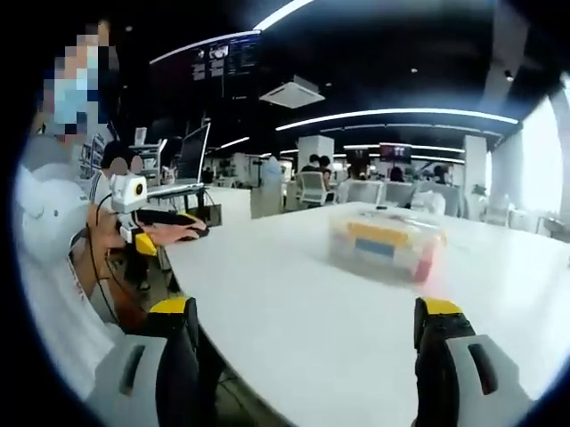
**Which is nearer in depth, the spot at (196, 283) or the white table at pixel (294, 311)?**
the white table at pixel (294, 311)

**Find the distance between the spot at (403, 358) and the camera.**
13.8 centimeters

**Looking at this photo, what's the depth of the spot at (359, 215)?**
39.7 centimeters

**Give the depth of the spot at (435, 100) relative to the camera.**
261.8 centimeters

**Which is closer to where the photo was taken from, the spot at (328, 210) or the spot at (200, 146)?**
the spot at (200, 146)

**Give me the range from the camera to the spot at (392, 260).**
31.6 centimeters

